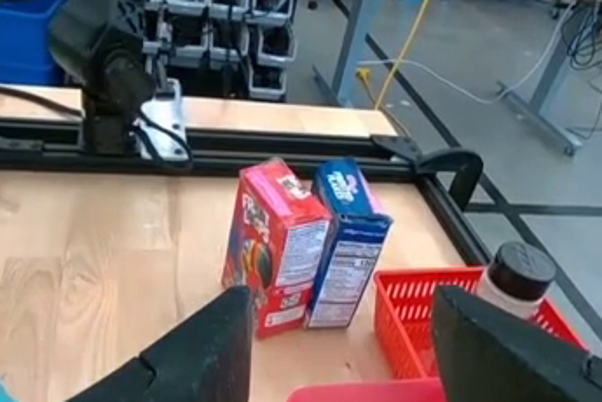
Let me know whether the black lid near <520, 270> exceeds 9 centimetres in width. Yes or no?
No
